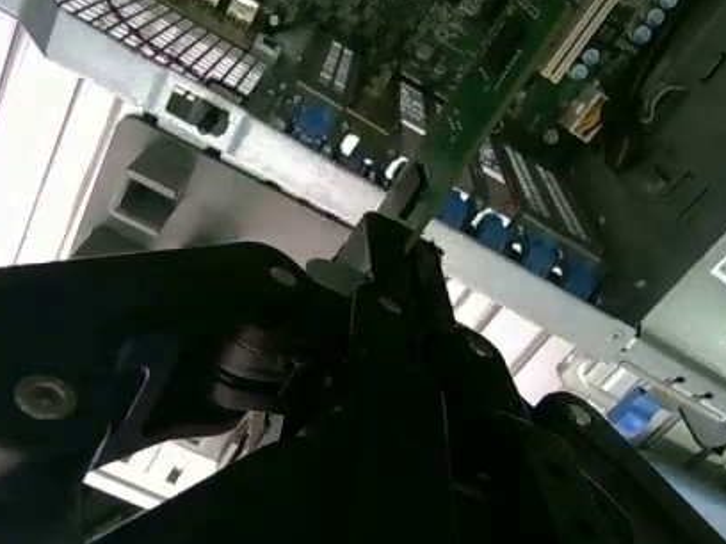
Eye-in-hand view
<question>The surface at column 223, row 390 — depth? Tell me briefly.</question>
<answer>From the lens, the surface at column 223, row 390 is about 10.6 centimetres away.</answer>
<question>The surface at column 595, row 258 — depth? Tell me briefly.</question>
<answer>From the lens, the surface at column 595, row 258 is about 29.2 centimetres away.</answer>
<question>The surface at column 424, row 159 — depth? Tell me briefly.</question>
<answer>From the lens, the surface at column 424, row 159 is about 16.8 centimetres away.</answer>
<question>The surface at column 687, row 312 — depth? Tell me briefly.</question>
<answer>From the lens, the surface at column 687, row 312 is about 25.8 centimetres away.</answer>
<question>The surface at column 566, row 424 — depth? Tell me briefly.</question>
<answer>From the lens, the surface at column 566, row 424 is about 11.7 centimetres away.</answer>
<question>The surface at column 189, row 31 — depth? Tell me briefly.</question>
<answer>From the lens, the surface at column 189, row 31 is about 30.6 centimetres away.</answer>
